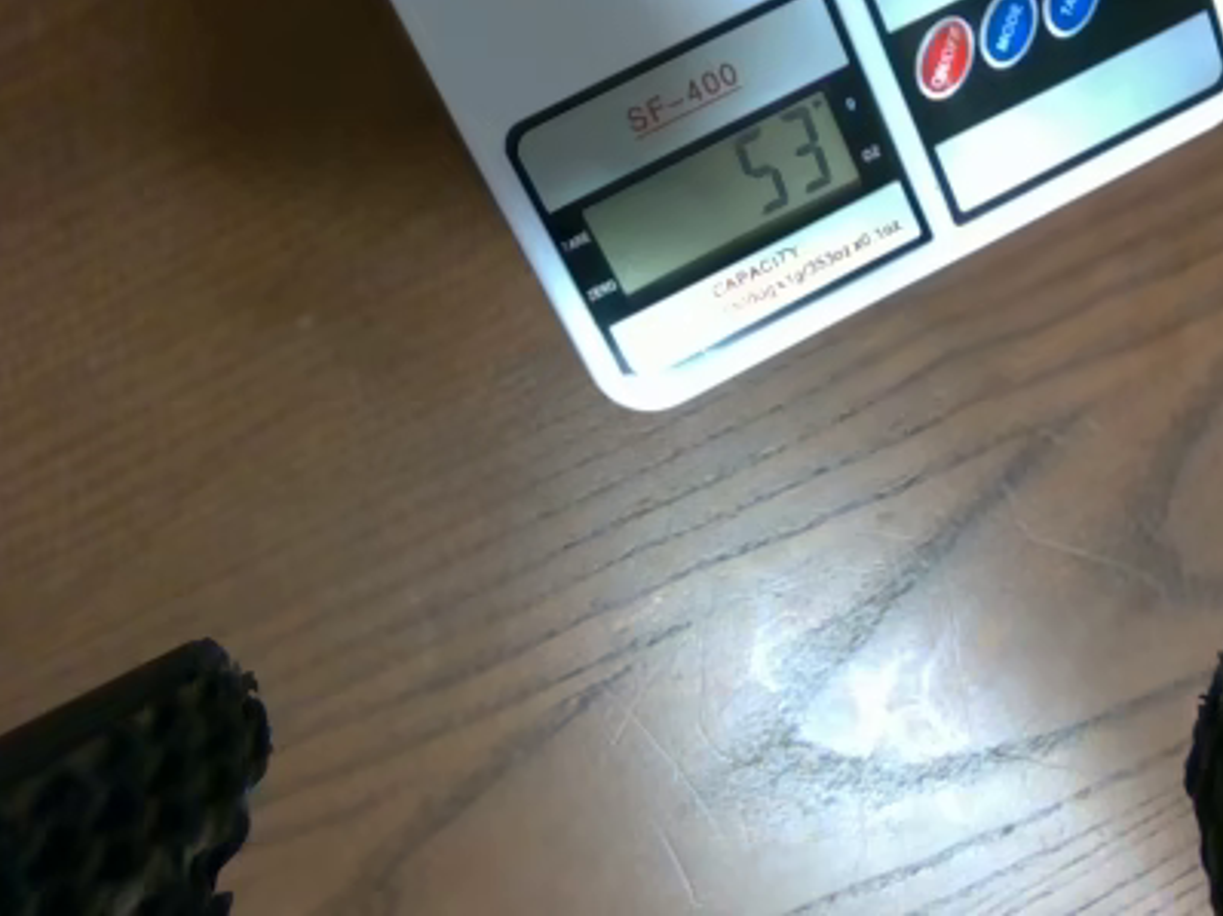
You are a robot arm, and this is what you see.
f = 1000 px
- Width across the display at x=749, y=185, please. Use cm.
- Around 1.8 cm, I'd say.
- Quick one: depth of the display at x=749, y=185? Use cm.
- Its depth is about 19.1 cm.
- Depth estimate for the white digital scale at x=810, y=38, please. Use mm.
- About 187 mm.
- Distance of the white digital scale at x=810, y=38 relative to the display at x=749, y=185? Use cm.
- Somewhere around 3.0 cm.
